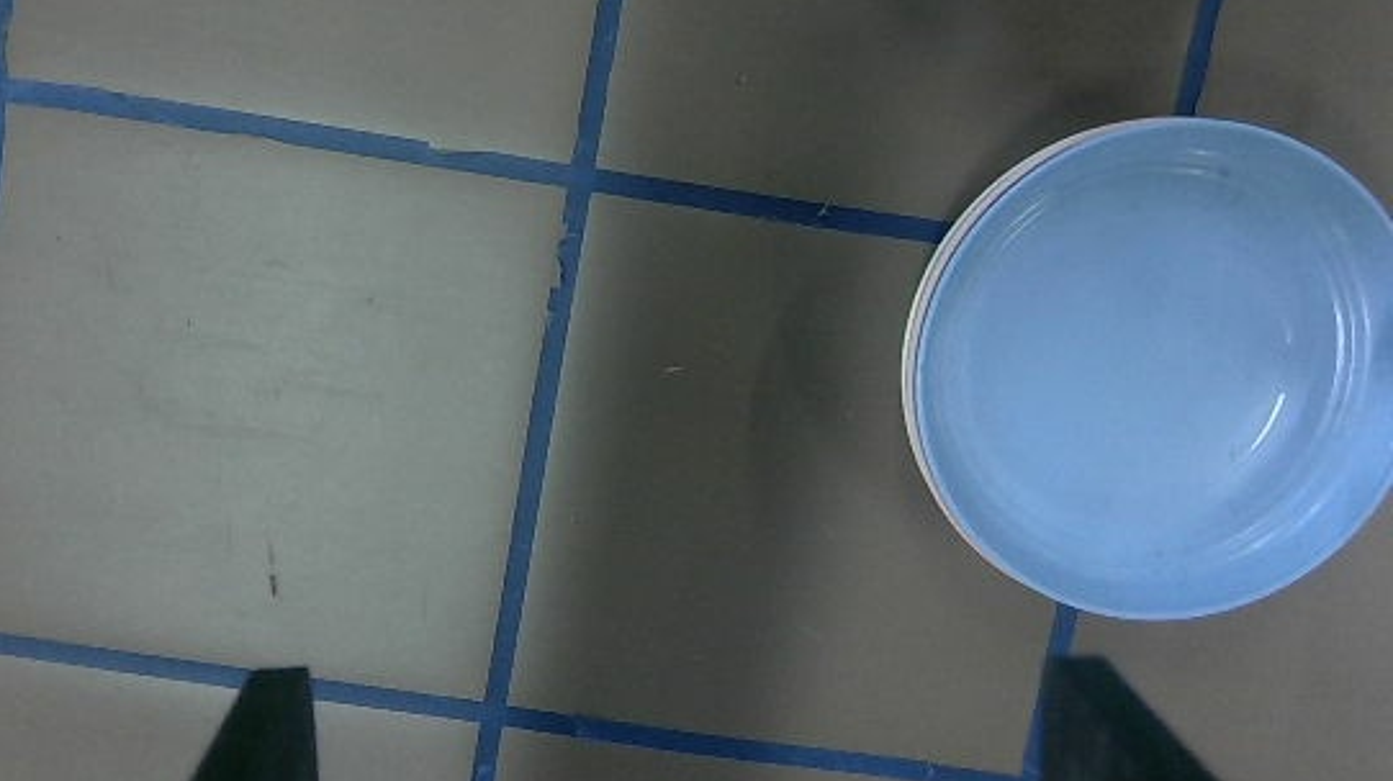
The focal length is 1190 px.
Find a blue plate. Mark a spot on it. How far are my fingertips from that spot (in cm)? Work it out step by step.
Where the fingertips would meet: pixel (669, 687), depth ≈ 16.0 cm
Blue plate: pixel (1150, 358), depth ≈ 50.0 cm
Forward = object depth - fingertip depth = 50.0 - 16.0 = 34.0 cm
Right of the fingertips ≈ 22.7 cm
Down from the fingertips ≈ -1.5 cm
Total distance = √(forward² + right² + down²) = √(34.0² + 22.7² + (-1.5)²) = 40.9 cm
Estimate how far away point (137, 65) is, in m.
0.485
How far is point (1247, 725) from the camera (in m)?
0.530
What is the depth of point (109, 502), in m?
0.510
